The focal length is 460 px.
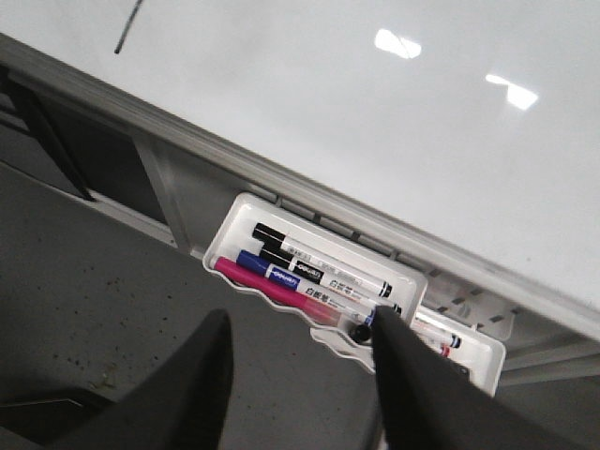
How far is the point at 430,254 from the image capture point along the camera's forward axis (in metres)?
0.286

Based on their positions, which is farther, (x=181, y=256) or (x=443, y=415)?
(x=181, y=256)

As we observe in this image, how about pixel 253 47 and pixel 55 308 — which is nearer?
pixel 253 47

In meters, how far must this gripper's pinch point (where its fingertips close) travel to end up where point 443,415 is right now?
0.053

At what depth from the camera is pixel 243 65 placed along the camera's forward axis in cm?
27.8

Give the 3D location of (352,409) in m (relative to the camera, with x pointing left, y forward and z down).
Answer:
(-0.109, 1.048, 0.441)

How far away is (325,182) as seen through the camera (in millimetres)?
292

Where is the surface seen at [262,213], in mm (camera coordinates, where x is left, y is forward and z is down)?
(41, 449, -2)

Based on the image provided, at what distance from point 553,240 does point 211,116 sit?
221mm

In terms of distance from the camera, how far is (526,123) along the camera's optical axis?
24.9 cm

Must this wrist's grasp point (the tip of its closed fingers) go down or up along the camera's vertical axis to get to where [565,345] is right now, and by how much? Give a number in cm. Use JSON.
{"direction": "down", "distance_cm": 8.7}

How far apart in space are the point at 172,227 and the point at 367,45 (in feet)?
1.446

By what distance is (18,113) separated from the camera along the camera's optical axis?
497mm

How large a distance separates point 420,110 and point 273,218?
220mm

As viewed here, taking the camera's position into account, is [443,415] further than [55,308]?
No

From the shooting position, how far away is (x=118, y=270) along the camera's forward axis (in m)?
1.114

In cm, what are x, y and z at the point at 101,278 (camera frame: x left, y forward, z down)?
(48.2, 110.3, 15.2)

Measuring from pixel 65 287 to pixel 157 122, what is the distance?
0.940 metres

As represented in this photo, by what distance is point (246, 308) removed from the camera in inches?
43.63

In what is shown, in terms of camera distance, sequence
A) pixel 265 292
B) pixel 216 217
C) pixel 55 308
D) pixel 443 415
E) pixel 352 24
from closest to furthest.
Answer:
pixel 443 415 → pixel 352 24 → pixel 265 292 → pixel 216 217 → pixel 55 308

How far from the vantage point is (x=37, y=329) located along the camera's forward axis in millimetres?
1047

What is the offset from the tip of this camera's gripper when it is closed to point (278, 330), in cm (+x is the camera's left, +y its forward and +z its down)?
(6.0, 98.0, 24.4)

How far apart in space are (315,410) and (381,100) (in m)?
0.924

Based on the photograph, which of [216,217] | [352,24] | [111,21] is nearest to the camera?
[352,24]

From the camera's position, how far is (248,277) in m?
0.428

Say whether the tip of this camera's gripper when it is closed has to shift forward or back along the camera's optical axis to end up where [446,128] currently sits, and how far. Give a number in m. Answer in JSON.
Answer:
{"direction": "forward", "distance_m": 0.144}

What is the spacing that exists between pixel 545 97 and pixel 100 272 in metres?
1.081
